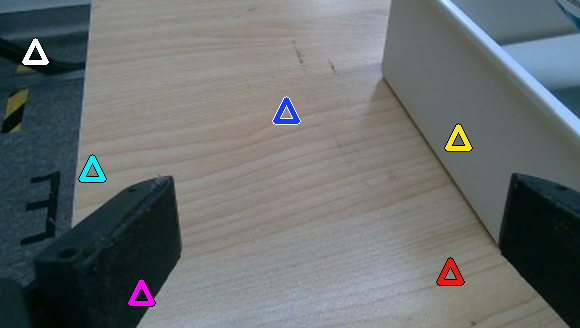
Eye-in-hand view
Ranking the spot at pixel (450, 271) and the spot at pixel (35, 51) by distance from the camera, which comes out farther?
spot at pixel (35, 51)
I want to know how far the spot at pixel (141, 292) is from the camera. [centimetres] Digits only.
7.6
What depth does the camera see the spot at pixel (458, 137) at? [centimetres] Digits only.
18.1
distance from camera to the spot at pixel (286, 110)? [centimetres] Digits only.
23.2
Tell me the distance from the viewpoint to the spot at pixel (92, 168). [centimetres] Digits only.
20.0
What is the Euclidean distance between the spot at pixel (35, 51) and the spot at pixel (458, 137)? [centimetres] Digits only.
144.3
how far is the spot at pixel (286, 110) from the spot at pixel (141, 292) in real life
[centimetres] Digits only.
17.1
